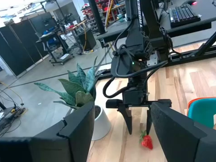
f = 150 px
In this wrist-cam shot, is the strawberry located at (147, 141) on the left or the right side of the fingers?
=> right
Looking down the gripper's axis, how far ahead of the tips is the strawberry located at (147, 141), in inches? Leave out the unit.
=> 9.9
